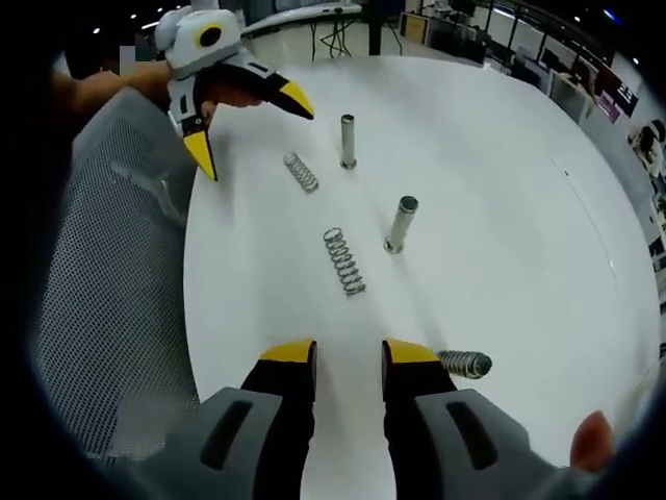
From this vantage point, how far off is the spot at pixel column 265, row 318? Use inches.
6
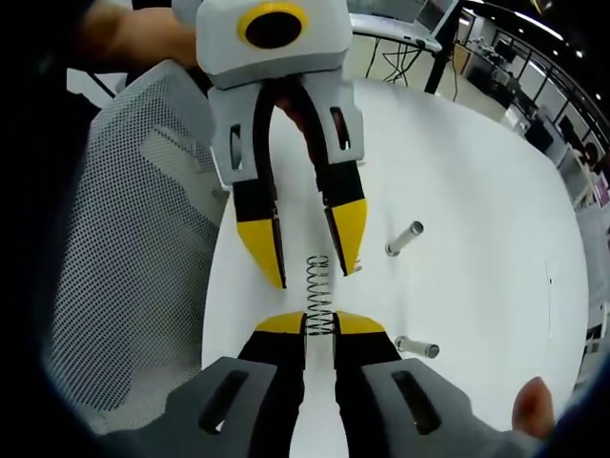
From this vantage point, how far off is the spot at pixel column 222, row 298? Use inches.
7
